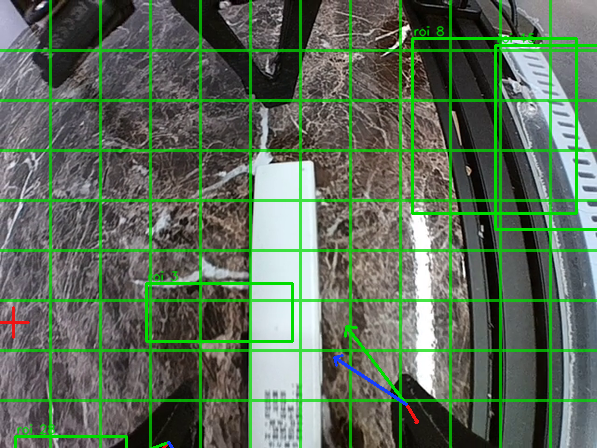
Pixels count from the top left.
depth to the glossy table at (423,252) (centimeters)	15.2
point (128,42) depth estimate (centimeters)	27.6
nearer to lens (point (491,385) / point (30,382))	point (491,385)
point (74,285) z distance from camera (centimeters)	17.0
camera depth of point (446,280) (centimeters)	14.5
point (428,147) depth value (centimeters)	17.6
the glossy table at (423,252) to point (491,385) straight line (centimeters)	7.8
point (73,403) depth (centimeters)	14.0
